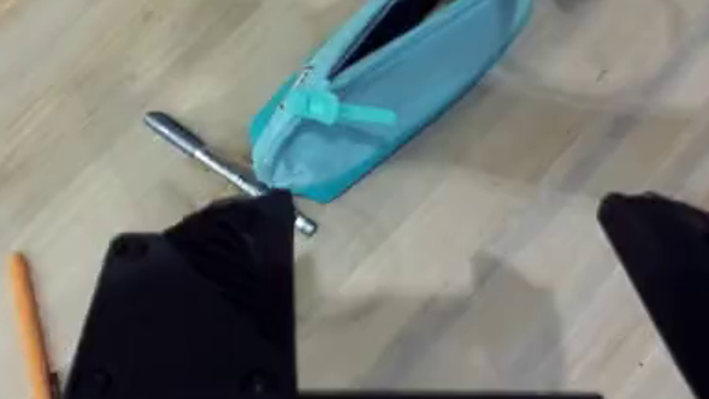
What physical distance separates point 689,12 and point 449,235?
0.771 ft

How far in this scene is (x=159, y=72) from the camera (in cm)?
46.7

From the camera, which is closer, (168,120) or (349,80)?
(349,80)

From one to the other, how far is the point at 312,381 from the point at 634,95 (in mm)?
288

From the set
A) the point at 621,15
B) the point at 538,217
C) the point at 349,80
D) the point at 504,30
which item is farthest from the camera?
the point at 621,15

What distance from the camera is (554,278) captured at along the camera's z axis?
1.464 feet

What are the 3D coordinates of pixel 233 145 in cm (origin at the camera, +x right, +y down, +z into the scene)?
(-8.4, -3.8, 45.8)

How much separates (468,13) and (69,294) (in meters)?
0.308

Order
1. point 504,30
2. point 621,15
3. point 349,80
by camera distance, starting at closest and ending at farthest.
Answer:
point 349,80 → point 504,30 → point 621,15

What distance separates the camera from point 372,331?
435 mm

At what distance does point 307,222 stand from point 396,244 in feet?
0.197

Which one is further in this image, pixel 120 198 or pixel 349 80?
pixel 120 198

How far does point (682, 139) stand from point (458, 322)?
0.639 ft

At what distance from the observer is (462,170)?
0.459 meters

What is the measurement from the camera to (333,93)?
0.362 meters

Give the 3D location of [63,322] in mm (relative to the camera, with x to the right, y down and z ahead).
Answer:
(-190, 80, 430)

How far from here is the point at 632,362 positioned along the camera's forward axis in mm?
437

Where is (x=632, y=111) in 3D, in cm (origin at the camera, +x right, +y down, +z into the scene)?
(18.7, -6.0, 47.1)

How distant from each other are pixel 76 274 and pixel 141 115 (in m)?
0.117

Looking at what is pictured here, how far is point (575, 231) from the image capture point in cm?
45.3

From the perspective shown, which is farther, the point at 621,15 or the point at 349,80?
the point at 621,15

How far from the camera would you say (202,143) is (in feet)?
1.497

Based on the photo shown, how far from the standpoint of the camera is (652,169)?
1.519ft
